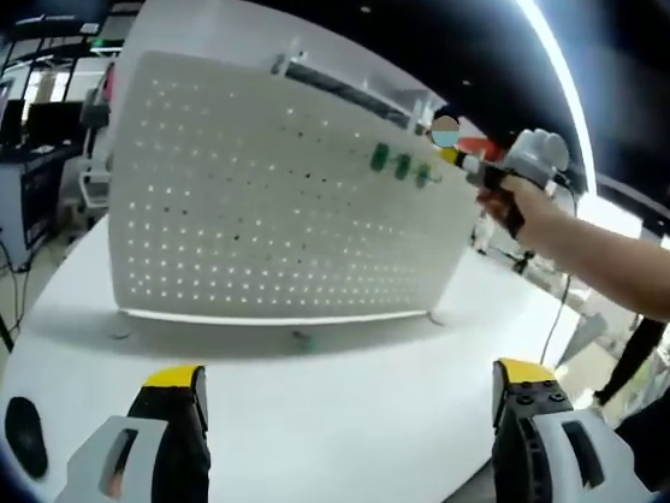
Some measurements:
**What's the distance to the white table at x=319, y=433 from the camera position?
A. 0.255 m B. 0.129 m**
A

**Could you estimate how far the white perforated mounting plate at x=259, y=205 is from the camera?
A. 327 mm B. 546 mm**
A

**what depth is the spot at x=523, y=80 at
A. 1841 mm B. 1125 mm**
A

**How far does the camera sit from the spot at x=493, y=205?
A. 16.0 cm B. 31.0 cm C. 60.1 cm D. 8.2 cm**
B

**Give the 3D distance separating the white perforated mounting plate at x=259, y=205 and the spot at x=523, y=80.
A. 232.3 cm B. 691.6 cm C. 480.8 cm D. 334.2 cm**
D

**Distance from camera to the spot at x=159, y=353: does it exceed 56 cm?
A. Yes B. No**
B

